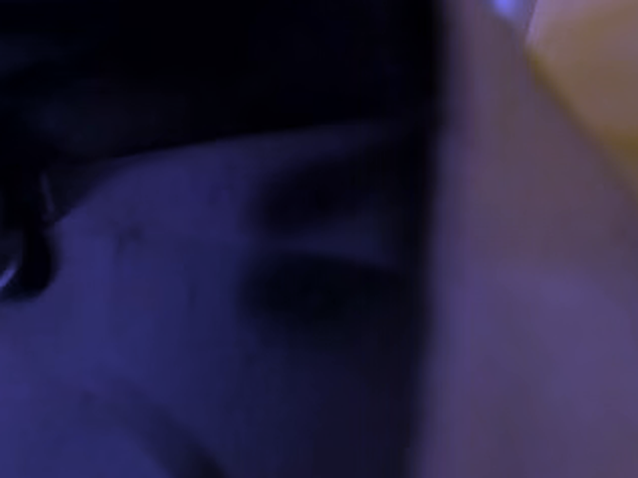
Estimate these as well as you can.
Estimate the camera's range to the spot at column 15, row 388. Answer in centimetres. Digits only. 12.1
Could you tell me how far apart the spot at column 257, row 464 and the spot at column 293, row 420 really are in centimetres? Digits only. 0.7
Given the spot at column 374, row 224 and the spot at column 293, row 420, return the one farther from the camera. spot at column 374, row 224
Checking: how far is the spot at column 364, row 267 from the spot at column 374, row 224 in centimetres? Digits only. 0.8
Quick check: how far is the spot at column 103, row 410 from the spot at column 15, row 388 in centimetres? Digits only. 3.1
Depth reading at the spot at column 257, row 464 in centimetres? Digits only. 8.4
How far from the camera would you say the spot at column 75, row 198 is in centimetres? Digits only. 10.4
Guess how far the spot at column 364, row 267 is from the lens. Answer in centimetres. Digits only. 10.8
